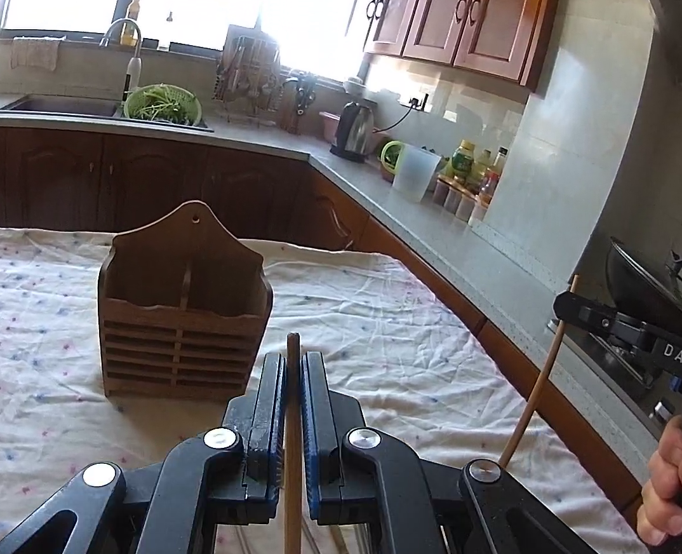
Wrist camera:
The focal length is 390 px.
For this image, determine the depth of point [434, 39]. (in centimetres) Round it.
Answer:
119 centimeters
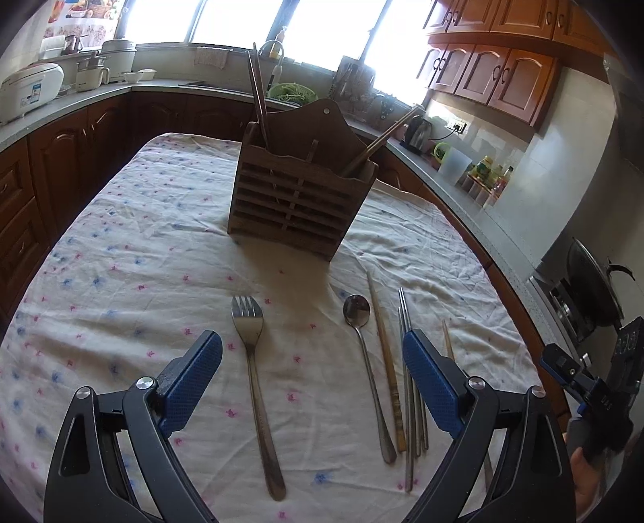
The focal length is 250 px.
For this image, determine the depth of point [312, 437]. (in centimetres) Round it.
Answer:
16 centimeters
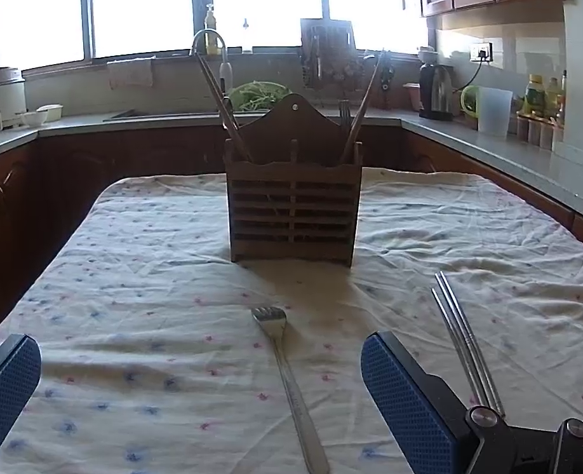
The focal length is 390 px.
For this image, determine the depth of point [345, 157]. (in centimetres) Round it.
Answer:
44 centimeters
